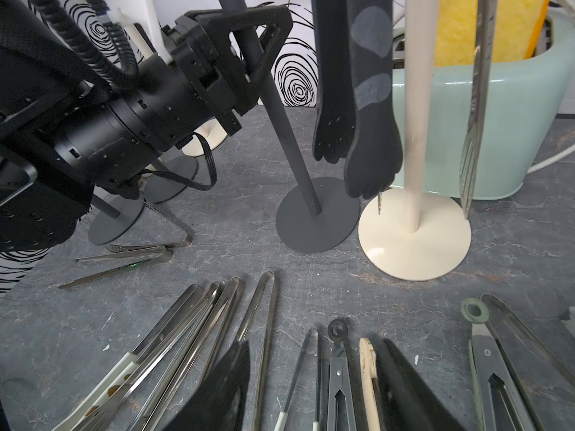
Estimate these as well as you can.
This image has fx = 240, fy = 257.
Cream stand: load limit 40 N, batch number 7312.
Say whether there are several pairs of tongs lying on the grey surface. Yes, several pairs of tongs are lying on the grey surface.
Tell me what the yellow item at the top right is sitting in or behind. The yellow item is in or behind the pale green appliance.
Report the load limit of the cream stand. The load limit of the cream stand is 40 N.
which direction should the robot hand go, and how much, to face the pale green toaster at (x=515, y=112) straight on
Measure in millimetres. 185 right; 68 up
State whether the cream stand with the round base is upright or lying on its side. It is upright.
